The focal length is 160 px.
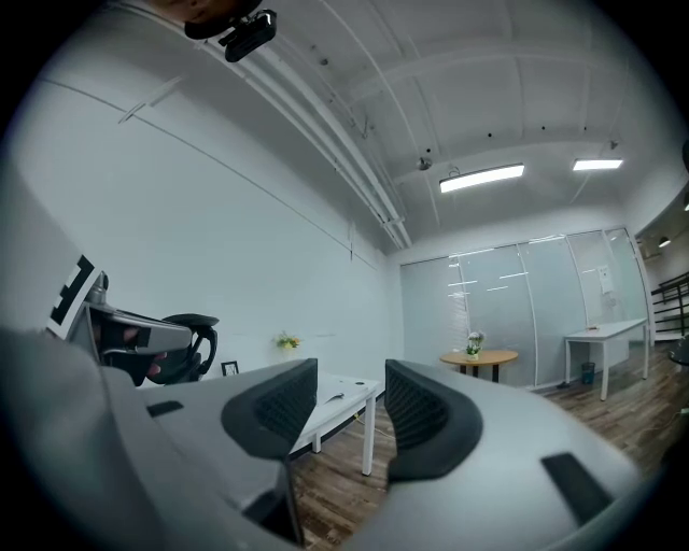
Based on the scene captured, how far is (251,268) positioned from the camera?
1.014 meters

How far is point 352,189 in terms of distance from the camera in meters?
2.616

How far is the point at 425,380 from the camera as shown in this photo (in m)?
0.072

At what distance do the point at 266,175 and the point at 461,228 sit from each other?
129.29 inches

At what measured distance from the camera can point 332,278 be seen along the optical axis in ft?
5.773

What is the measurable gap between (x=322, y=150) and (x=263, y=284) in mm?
1371

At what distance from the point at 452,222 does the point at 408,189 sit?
1.095 meters

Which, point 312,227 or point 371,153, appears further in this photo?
point 371,153

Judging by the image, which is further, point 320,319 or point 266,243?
point 320,319

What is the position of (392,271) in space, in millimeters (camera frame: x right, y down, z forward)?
(922, -136, 3284)

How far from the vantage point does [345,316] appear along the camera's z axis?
1.844m

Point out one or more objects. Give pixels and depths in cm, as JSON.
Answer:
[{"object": "book", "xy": [335, 396], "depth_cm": 76.4}]

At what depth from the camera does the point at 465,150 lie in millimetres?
1902

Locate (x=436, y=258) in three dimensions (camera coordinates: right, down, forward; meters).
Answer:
(1.698, -0.374, 2.878)

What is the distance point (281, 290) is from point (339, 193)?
1.729 meters

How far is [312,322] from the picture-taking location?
1.416 meters

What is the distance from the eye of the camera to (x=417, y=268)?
9.972 feet

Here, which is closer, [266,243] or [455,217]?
[266,243]
